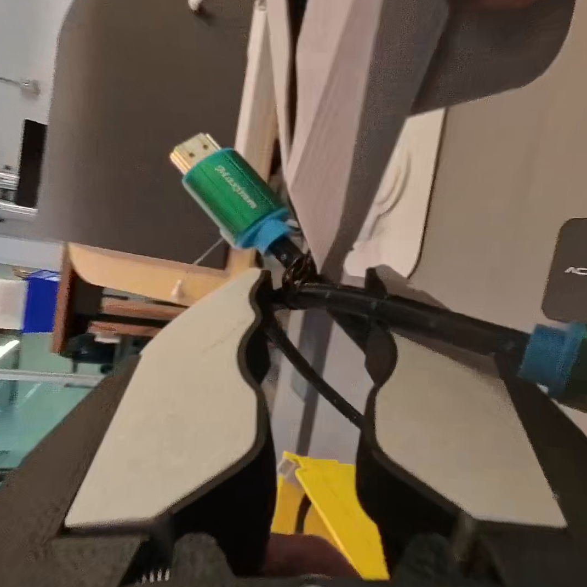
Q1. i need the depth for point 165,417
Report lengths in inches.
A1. 3.1 inches

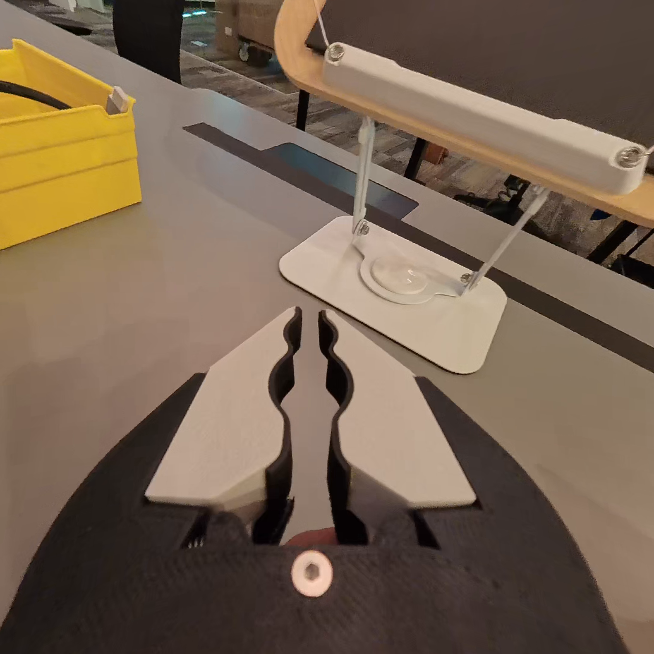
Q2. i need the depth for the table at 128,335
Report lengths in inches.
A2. 10.3 inches

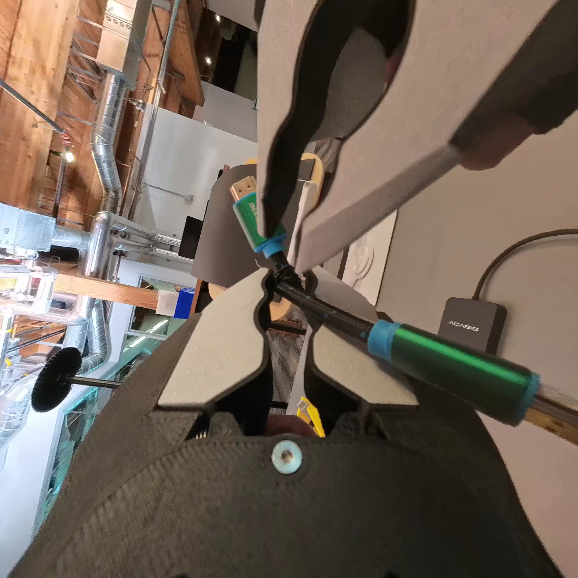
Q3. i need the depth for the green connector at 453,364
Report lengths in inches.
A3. 2.0 inches

